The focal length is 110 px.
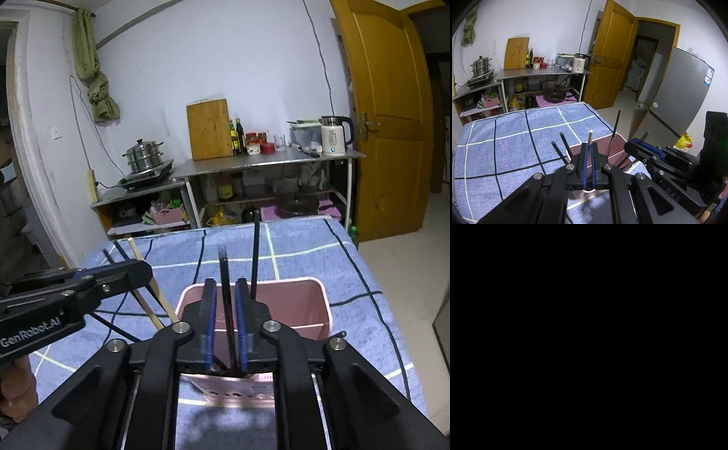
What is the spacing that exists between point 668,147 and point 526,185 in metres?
0.190

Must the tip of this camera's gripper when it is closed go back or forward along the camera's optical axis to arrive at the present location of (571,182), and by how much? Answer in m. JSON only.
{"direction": "back", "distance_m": 0.064}

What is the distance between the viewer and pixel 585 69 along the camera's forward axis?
138.0 centimetres

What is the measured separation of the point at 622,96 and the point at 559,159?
2936 mm

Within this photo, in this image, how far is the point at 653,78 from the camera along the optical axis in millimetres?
2298

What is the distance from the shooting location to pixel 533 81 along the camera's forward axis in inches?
49.05

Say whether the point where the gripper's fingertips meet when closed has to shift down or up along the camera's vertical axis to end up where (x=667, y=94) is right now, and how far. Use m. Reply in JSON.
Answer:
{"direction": "up", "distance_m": 0.273}

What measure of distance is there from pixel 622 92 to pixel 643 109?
108.3 cm

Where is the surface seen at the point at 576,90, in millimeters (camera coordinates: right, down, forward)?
(-180, -408, 1543)

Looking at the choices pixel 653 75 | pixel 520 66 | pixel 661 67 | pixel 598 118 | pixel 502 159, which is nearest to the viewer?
pixel 502 159

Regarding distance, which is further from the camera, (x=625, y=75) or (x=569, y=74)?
(x=625, y=75)

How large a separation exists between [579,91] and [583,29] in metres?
1.028

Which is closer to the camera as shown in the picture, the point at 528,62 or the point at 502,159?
the point at 502,159

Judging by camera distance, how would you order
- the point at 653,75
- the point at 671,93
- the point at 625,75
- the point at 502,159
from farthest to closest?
the point at 625,75
the point at 653,75
the point at 671,93
the point at 502,159

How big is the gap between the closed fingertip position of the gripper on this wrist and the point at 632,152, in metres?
0.062

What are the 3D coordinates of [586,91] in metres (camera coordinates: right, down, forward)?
(-0.032, -0.416, 1.600)

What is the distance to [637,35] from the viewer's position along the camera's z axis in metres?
2.234

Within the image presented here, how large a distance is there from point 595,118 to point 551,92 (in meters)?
1.039

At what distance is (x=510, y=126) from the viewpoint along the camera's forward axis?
36.5 centimetres

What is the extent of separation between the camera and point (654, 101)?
37.46 inches

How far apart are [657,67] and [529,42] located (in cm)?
283.1

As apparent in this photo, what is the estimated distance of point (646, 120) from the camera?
42.29 inches

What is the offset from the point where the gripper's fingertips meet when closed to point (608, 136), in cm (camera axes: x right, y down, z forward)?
(5.1, 1.0, 12.7)

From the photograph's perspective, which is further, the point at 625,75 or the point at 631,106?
the point at 625,75

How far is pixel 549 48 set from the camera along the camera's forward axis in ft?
3.874

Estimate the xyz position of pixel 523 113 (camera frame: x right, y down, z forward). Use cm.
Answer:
(-30.7, -2.4, 43.7)

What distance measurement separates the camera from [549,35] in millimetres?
1054
